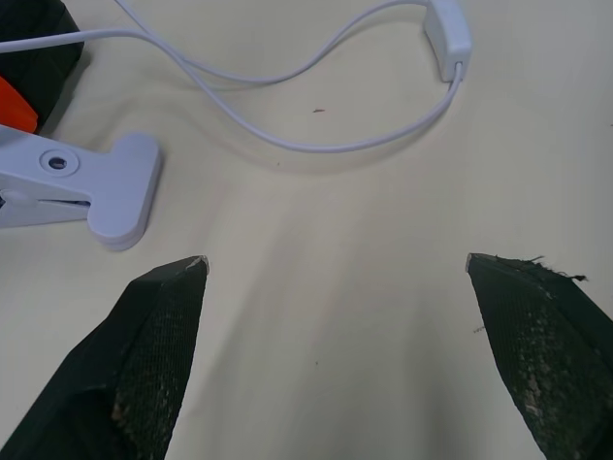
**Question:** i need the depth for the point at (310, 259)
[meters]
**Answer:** around 0.178m

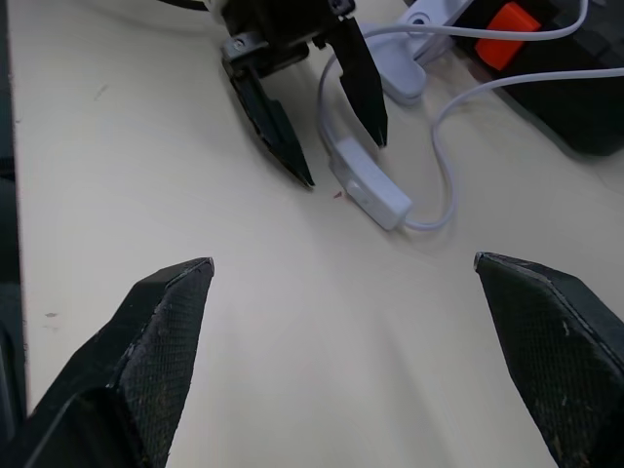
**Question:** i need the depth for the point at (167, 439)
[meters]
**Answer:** around 0.071m

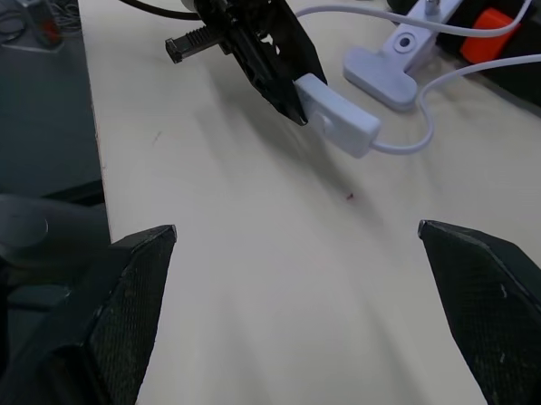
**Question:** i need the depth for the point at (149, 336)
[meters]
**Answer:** around 0.081m

